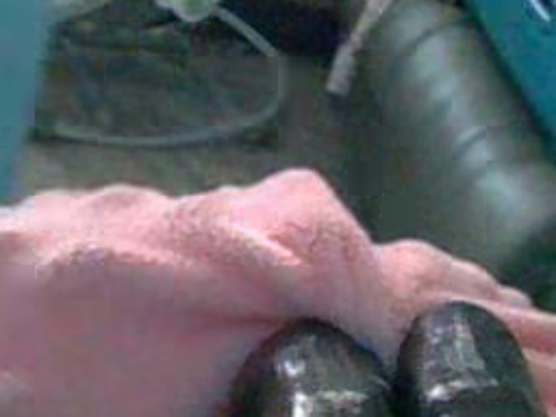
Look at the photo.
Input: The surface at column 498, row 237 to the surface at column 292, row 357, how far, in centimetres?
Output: approx. 85.1 centimetres
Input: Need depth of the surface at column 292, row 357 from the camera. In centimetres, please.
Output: approx. 8.5 centimetres
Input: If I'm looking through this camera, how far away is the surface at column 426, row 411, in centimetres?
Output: approx. 7.5 centimetres
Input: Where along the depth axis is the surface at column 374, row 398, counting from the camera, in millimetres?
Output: approx. 77 millimetres
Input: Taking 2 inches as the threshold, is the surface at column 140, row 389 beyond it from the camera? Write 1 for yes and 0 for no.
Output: 1
